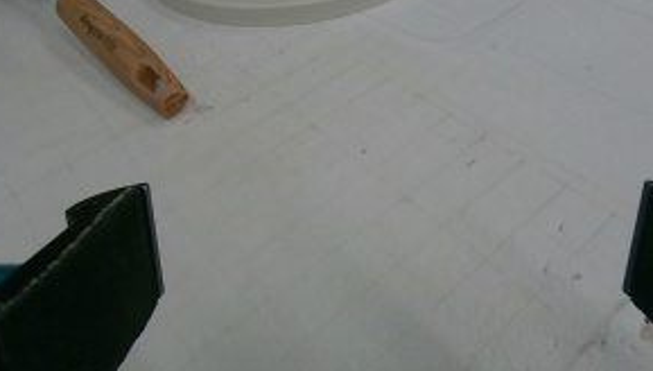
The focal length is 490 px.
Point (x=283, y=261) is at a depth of 17.6cm.
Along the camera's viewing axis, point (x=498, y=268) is 16.5cm out.
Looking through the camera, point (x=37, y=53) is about 28.8cm away.
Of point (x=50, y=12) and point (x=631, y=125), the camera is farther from point (x=50, y=12).
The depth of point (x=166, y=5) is 31.0cm.
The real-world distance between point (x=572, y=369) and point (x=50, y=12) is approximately 35.0cm.
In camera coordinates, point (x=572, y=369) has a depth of 14.1cm.
